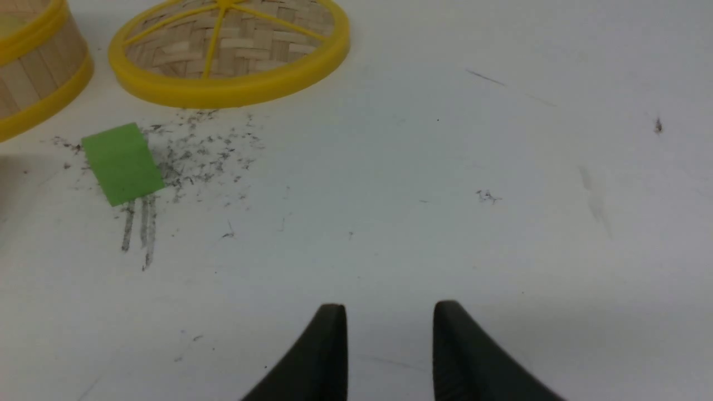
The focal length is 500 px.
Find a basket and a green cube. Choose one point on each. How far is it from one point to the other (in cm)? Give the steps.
Basket: pixel (206, 53), depth ≈ 42.6 cm
Green cube: pixel (122, 165), depth ≈ 31.6 cm
Gap across the image ≈ 10.5 cm
Depth gap = 42.6 − 31.6 = 11.0 cm
Straight-line distance = √(gap across the image² + depth gap²) = √(10.5² + 11.0²) = 15.2 cm
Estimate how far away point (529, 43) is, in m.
0.480
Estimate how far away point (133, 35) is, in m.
0.476
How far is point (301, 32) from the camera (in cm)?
45.6
